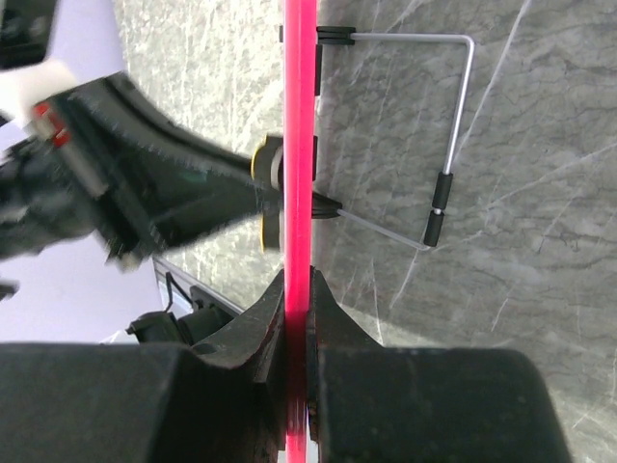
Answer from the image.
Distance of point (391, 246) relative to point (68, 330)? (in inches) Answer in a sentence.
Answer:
That's roughly 29.1 inches.
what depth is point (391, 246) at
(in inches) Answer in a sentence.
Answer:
It's 12.9 inches away.
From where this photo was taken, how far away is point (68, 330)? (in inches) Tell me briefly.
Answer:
About 30.0 inches.
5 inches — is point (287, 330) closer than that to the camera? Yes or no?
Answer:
yes
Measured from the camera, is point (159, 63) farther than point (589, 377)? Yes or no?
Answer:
yes
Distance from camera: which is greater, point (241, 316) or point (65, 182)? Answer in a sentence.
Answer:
It would be point (65, 182).
